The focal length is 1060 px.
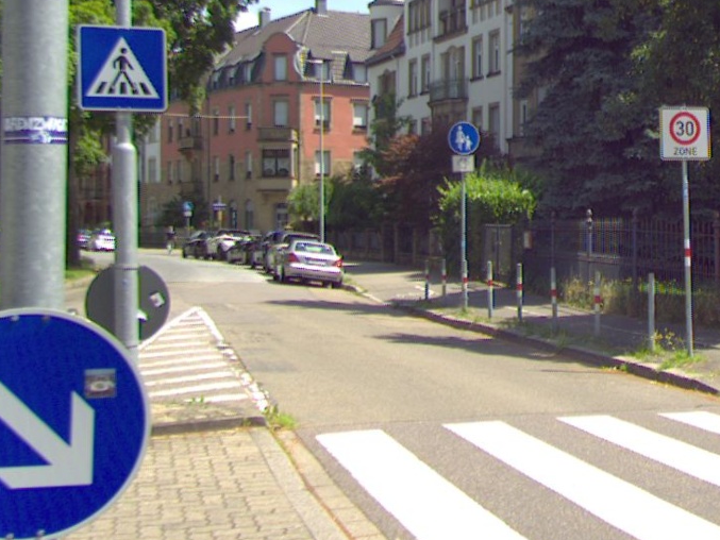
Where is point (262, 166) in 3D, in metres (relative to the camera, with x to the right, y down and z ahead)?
(-6.55, -7.06, 76.75)

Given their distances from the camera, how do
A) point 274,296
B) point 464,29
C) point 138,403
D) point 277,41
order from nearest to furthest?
point 138,403, point 274,296, point 464,29, point 277,41

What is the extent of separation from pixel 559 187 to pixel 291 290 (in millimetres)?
7857

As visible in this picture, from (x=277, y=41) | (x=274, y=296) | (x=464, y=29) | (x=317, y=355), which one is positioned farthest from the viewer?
(x=277, y=41)

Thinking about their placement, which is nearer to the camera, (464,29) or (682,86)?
(682,86)

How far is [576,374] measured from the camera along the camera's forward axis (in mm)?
11422

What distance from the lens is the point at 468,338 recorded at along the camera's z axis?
16.1 metres

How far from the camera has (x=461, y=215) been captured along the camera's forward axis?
99.7 ft

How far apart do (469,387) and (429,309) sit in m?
10.6

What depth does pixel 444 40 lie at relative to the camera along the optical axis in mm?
52921

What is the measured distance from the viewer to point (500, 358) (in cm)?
1294

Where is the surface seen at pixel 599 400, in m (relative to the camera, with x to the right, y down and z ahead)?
(2.17, 1.14, 9.42)

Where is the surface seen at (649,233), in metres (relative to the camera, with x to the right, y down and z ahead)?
(6.11, -0.72, 21.72)

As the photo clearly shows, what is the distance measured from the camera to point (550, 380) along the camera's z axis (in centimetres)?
1093

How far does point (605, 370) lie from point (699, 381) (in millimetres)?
1561

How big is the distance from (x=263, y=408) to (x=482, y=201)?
68.0ft

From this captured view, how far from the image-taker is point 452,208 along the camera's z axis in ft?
107

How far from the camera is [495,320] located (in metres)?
17.5

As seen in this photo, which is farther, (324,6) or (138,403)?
(324,6)

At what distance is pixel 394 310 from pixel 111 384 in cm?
1141

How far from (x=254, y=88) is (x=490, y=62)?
3255cm

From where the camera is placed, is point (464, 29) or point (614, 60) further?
point (464, 29)

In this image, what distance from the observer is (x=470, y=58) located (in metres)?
49.9
